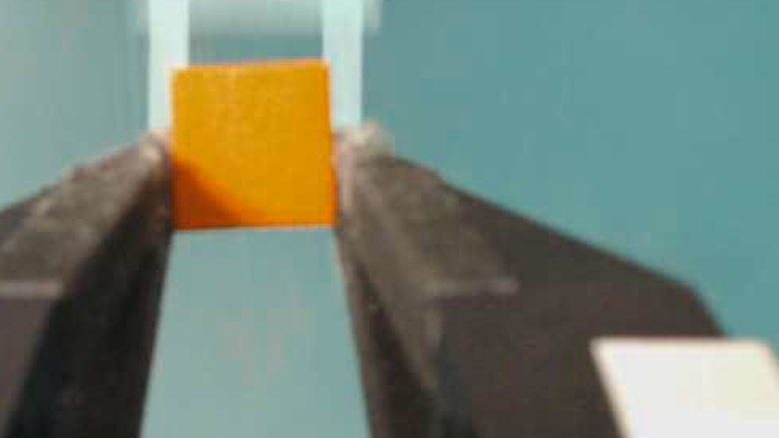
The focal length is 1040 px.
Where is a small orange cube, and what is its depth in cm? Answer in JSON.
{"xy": [251, 131], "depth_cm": 15.4}
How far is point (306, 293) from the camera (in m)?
0.296
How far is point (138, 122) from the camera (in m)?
0.300
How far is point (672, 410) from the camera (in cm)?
7.5
